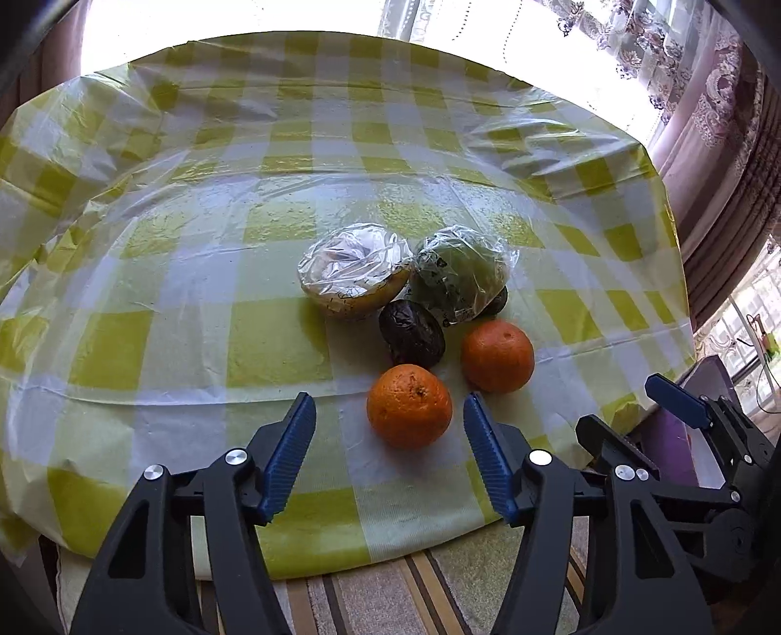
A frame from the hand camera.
> Width of the larger orange @ [408, 404] please. Give it in cm.
3.7
> Range to the yellow checked plastic cloth @ [169, 186] (cm)?
22.5
> I need the actual distance from the dark fruit @ [413, 333] to the larger orange @ [408, 404], not the on-screen one. Give it in cm.
3.6
